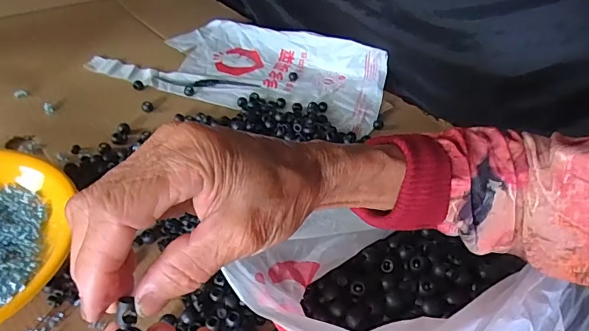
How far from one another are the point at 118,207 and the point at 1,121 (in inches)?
21.53

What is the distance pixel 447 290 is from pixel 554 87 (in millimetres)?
371

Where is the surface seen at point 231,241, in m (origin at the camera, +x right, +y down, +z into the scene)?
(-0.025, 0.030, 0.173)

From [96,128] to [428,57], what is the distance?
0.495 meters

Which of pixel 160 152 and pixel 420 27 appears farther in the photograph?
pixel 420 27

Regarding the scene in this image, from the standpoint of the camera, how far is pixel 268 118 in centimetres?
61.4

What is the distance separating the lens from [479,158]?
0.299 metres

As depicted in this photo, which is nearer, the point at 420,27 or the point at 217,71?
the point at 420,27

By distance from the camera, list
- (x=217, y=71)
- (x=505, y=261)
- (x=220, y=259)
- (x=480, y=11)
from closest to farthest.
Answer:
(x=220, y=259) < (x=505, y=261) < (x=480, y=11) < (x=217, y=71)

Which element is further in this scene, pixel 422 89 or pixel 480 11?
pixel 422 89

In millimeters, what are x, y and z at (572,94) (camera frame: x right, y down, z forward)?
(359, -92, 555)

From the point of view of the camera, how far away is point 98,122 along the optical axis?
0.594 metres

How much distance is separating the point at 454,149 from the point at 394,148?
5.1 centimetres

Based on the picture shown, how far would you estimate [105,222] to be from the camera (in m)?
0.152

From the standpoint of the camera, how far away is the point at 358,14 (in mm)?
711

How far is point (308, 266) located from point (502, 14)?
0.450 metres

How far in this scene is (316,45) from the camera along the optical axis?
764 mm

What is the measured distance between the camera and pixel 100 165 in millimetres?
512

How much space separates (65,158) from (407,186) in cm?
43.5

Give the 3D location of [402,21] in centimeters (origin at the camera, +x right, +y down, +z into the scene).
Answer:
(16.8, -22.5, 67.2)

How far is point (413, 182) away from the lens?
0.260 m

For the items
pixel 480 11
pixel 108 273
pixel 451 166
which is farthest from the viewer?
pixel 480 11

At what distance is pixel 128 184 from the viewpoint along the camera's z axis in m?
0.158
